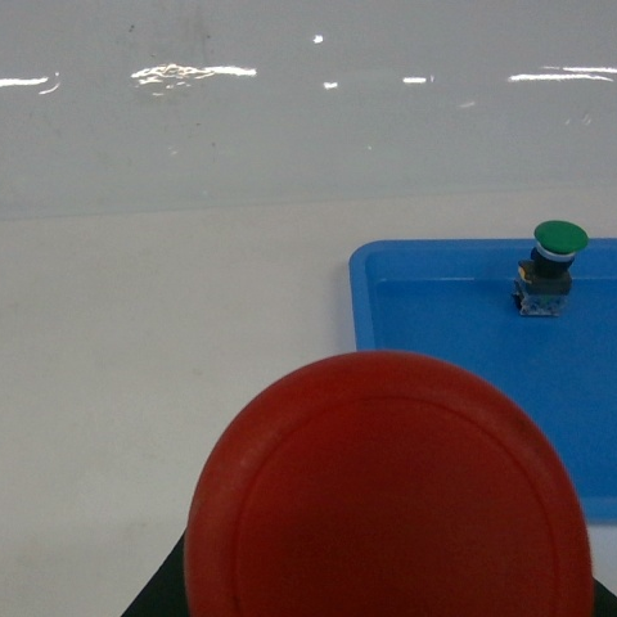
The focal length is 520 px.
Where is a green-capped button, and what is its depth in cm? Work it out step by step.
Position in the image: (559, 237)
Edges: (535, 237), (588, 237)
Size in pixels = 588 - 535 = 53 px
Actual size ≈ 3.8 cm
Depth = focal length * actual size / size in pixels = 520 * 3.8 / 53 = 37.3 cm
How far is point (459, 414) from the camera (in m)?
0.074
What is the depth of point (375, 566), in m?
0.068
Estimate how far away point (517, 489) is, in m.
0.071
